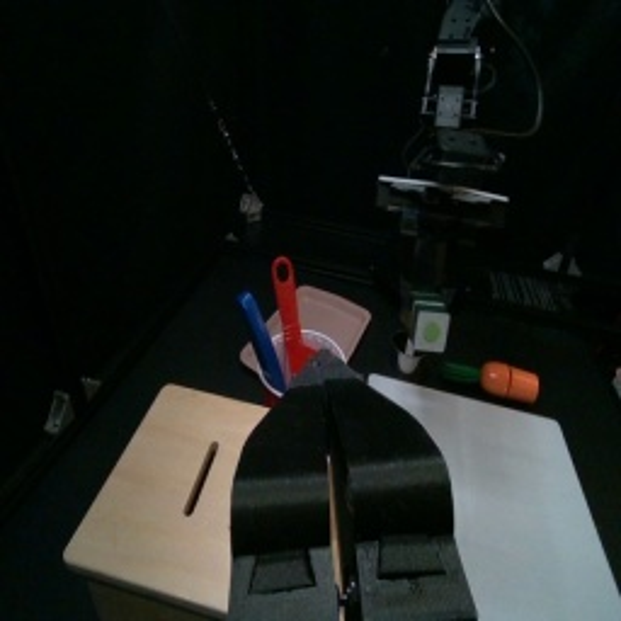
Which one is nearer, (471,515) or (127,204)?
(471,515)

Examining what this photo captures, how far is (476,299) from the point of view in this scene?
28.99 inches

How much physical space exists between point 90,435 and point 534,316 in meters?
0.766

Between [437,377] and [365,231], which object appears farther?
[365,231]

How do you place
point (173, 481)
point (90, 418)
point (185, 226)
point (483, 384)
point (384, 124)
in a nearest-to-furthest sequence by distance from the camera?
point (173, 481)
point (90, 418)
point (483, 384)
point (185, 226)
point (384, 124)

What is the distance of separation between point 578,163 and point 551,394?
431 millimetres

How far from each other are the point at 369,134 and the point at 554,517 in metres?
0.701

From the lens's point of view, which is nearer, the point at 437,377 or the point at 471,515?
the point at 471,515

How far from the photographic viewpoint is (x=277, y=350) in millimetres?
465

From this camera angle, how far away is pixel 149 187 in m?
0.625

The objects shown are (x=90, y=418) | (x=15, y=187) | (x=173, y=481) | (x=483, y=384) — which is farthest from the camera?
(x=483, y=384)

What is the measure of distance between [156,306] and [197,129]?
0.277m

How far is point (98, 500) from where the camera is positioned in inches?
12.05

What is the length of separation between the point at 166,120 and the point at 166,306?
0.799 ft

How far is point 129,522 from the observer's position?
29.5 centimetres

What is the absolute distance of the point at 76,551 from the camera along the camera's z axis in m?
0.280

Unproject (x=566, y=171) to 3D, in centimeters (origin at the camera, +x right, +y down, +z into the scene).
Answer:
(54.4, -23.4, 79.0)

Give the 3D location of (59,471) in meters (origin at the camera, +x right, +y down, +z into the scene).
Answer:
(-0.305, 0.140, 0.447)

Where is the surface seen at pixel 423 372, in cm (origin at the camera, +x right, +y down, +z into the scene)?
(17.9, 6.6, 59.7)

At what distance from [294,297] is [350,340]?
0.672ft

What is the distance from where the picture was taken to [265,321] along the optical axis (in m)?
0.681

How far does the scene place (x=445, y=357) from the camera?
24.56 inches

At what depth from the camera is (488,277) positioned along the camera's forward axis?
0.834 metres
